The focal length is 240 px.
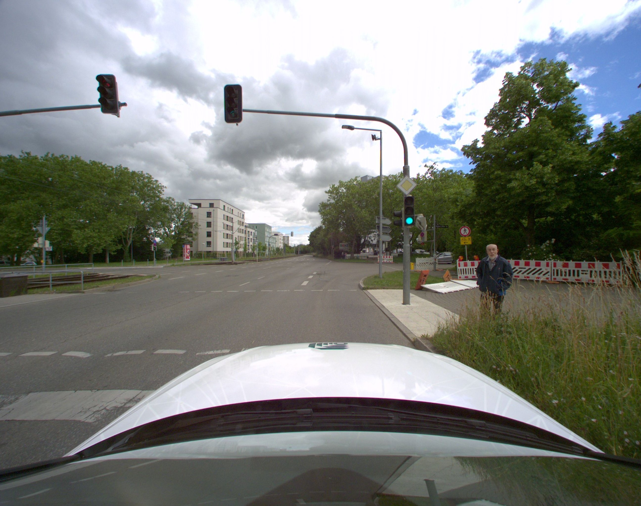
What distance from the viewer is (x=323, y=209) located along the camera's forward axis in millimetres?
43201

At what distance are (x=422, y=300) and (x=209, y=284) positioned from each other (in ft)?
33.8

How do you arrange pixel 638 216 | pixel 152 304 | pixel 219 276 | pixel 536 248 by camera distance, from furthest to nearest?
pixel 219 276
pixel 536 248
pixel 638 216
pixel 152 304

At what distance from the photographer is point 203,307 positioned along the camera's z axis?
703cm

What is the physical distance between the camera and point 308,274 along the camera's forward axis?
16984mm

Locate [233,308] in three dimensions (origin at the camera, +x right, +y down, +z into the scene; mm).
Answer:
(-2614, 1598, 6825)

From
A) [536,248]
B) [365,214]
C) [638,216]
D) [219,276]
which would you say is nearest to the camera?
[638,216]

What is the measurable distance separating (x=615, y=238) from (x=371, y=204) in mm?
39331

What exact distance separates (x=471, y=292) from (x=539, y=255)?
514 inches

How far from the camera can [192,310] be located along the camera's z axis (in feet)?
22.0

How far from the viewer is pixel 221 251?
7394cm

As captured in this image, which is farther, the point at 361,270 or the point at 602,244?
the point at 361,270

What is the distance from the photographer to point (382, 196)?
13.1 meters

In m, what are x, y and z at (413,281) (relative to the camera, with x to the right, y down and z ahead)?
(4.15, 1.38, 11.27)

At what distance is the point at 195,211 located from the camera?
2835 inches

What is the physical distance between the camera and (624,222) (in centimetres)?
1116

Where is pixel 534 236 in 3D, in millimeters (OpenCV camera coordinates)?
(12268, -852, 14039)

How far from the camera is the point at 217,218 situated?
2784 inches

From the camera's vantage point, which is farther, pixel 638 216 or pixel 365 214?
pixel 365 214

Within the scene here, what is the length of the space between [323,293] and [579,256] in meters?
12.4

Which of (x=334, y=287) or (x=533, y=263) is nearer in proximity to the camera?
(x=334, y=287)

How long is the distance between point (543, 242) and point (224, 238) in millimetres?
76519

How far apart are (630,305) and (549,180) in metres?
11.5
